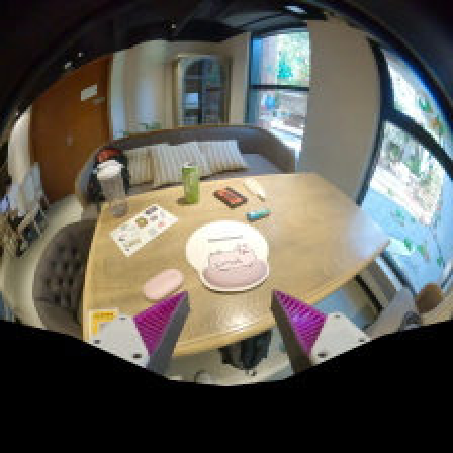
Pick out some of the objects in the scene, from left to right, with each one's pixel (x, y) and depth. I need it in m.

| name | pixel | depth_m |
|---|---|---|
| black backpack | [96, 195] | 1.042 |
| yellow card | [98, 318] | 0.295 |
| clear plastic bottle | [108, 172] | 0.464 |
| white plastic object | [110, 168] | 0.468 |
| white plastic object | [120, 336] | 0.071 |
| striped pillow | [138, 158] | 1.324 |
| white sticker sheet | [150, 223] | 0.563 |
| striped pillow | [166, 160] | 1.275 |
| green drink can | [189, 170] | 0.567 |
| striped pillow | [223, 154] | 1.440 |
| white cat mouse pad | [227, 255] | 0.472 |
| pink mouse | [241, 255] | 0.473 |
| black backpack | [247, 354] | 0.666 |
| white plastic object | [251, 185] | 0.751 |
| blue cylindrical tube | [255, 215] | 0.587 |
| white plastic object | [338, 334] | 0.069 |

